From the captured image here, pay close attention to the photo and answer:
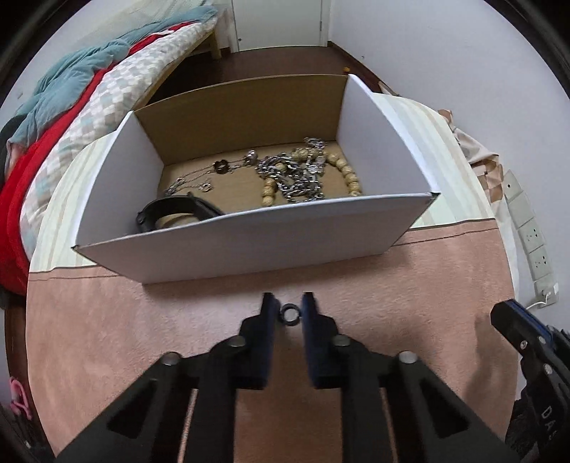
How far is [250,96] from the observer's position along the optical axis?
13.5cm

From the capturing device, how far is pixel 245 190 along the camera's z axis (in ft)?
0.529

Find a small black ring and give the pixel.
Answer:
(289,313)

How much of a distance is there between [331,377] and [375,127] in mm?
133

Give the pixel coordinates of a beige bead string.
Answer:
[342, 167]

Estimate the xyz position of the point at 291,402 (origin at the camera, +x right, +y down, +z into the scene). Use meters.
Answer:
(0.003, 0.094, 0.102)

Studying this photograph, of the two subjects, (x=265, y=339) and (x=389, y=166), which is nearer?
(x=265, y=339)

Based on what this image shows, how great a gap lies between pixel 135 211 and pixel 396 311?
19.1cm

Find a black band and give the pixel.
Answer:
(171, 210)

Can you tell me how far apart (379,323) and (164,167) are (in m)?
0.218

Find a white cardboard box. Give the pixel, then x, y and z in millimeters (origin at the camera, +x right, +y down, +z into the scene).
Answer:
(249,235), at (-15, -2, 87)

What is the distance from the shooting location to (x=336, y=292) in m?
0.130

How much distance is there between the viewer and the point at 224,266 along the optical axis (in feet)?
0.388

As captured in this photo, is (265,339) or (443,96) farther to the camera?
(443,96)

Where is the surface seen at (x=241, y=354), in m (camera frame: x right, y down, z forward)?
(-0.017, 0.042, 0.073)

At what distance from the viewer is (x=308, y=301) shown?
4.37 inches

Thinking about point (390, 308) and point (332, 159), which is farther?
point (332, 159)

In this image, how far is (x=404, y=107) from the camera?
0.694 ft

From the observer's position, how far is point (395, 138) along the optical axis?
9.6cm

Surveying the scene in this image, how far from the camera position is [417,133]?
0.633 ft

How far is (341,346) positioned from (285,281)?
0.065 m
